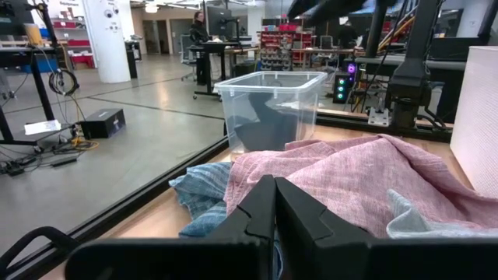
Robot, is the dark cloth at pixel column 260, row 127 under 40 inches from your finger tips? yes
